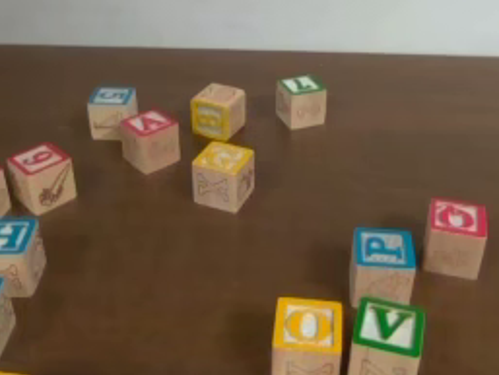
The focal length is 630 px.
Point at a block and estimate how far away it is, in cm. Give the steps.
Location: (309, 317)
Endpoints: (272, 345), (340, 349)
Size in the image = sqrt((340 - 272)^2 + (349 - 345)^2) = 68 px
Real size ≈ 2.9 cm
Distance from the camera = focal length * real size / size in the image = 630 * 2.9 / 68 = 26.9 cm
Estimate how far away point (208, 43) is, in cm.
62.5
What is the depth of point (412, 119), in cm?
51.0
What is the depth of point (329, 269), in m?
0.356
